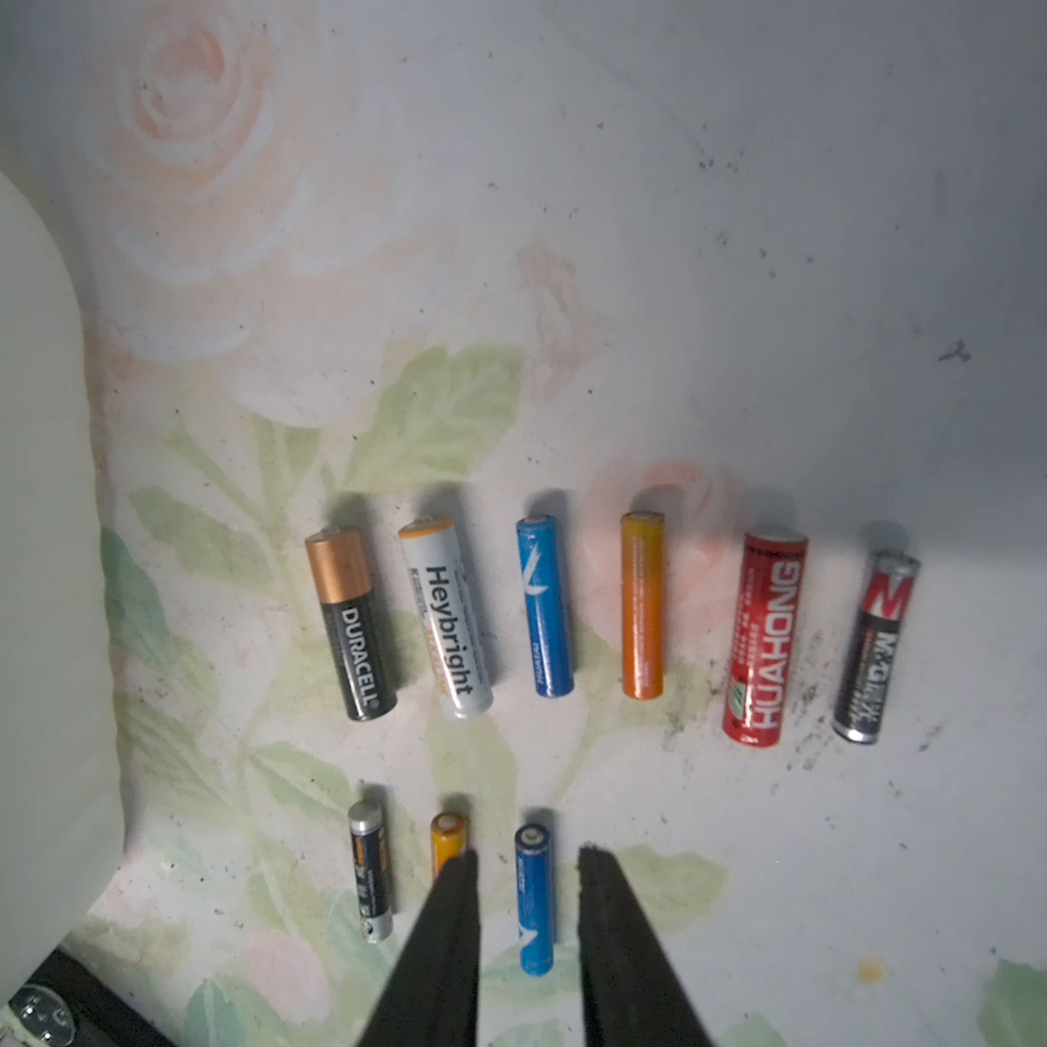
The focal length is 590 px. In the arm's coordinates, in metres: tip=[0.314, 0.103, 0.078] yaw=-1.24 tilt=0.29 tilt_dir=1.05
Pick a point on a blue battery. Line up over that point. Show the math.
Blue battery: at (534, 914)
Going straight down, the gripper lands at: (558, 691)
Error right in the image ~ -0.005 m
Error up in the image ~ -0.070 m
Image right, in the arm's axes = (cos(yaw), sin(yaw)) = (cos(-1.24), sin(-1.24)) = (0.325, -0.946)
Image up, in the arm's axes = (-sin(yaw), cos(yaw)) = (0.946, 0.325)
Move = error right * image right + error up * image up = -0.005 * (0.325, -0.946) + (-0.070) * (0.946, 0.325) = (-0.068, -0.018) m
Target = tip + move = (0.314, 0.103) + (-0.068, -0.018) = (0.246, 0.085) m
Distance to move = sqrt((-0.068)**2 + (-0.018)**2) = 0.070 m
Lined up to begin with (within 0.02 m)? 0.070 >= 0.02, so no
